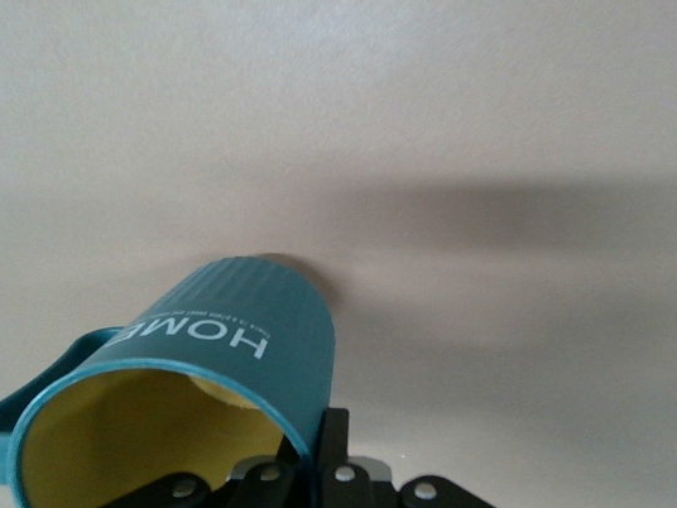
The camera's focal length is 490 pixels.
3D dist the point at x=99, y=75 to the point at x=148, y=346 (meters): 0.15
straight-line distance the point at x=360, y=72 to the point at x=39, y=12 (meters): 0.14
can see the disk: 0.
cup position in the image: x=188, y=411
